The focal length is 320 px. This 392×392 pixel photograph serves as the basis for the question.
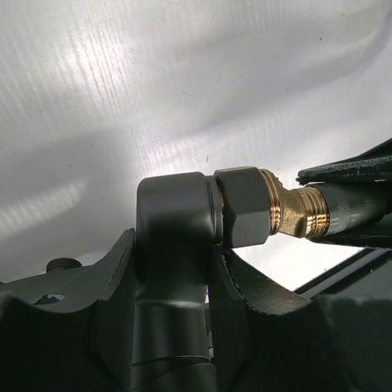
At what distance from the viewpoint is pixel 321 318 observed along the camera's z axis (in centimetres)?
3.9

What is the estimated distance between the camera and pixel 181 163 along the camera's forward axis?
20.5 centimetres

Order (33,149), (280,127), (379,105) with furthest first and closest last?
(379,105) > (280,127) > (33,149)

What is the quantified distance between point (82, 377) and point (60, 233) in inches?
5.36

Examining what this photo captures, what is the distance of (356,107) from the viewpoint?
252 millimetres

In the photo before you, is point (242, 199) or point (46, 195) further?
point (46, 195)

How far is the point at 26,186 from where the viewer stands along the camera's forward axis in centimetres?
16.9

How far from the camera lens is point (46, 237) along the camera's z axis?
185 mm

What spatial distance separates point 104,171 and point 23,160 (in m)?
0.044

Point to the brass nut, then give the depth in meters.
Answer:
(287, 212), 0.117 meters

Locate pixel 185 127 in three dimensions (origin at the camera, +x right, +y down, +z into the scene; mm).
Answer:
(-7, -42, 197)

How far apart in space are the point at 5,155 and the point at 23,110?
0.025 metres

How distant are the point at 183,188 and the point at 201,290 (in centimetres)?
4.5

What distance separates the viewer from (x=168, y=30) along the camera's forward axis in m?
0.171

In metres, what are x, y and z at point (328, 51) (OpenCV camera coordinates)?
(0.089, -0.097, 0.222)

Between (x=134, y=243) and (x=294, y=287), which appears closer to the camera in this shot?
(x=134, y=243)

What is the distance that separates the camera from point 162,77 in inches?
7.06

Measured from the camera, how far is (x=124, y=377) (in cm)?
10.1
